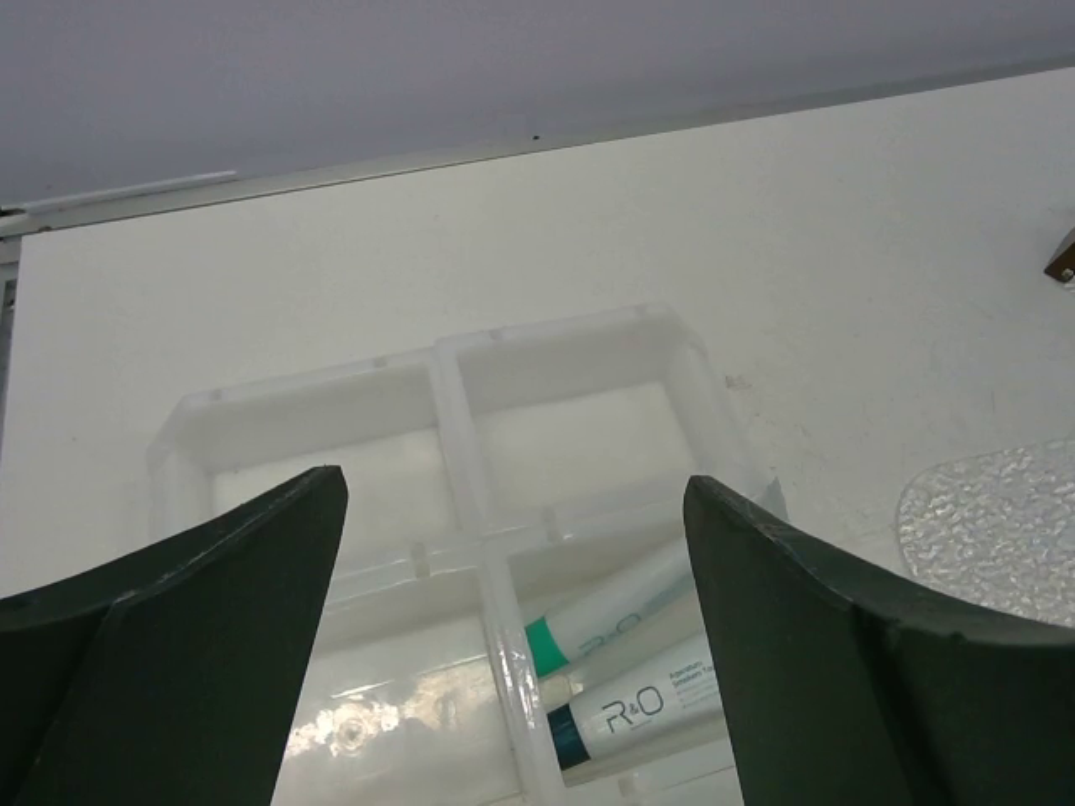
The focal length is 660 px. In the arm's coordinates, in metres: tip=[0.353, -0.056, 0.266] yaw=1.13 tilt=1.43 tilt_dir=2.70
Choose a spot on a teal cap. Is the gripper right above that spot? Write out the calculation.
Teal cap: at (546, 654)
Where the gripper would land: (507, 645)
Error right in the picture ≈ 0.020 m
Error up in the picture ≈ 0.006 m
Picture right, in the arm's axes = (cos(yaw), sin(yaw)) = (cos(1.13), sin(1.13)) = (0.427, 0.904)
Picture up, in the arm's axes = (-sin(yaw), cos(yaw)) = (-0.904, 0.427)
Move = error right × picture right + error up × picture up = 0.020 × (0.427, 0.904) + 0.006 × (-0.904, 0.427) = (0.003, 0.021) m
Goal = tip + move = (0.353, -0.056) + (0.003, 0.021) = (0.356, -0.035) m
Distance to move = √(0.003² + 0.021²) = 0.021 m
Lined up (within 0.02 m)? 0.021 ≥ 0.02, so no
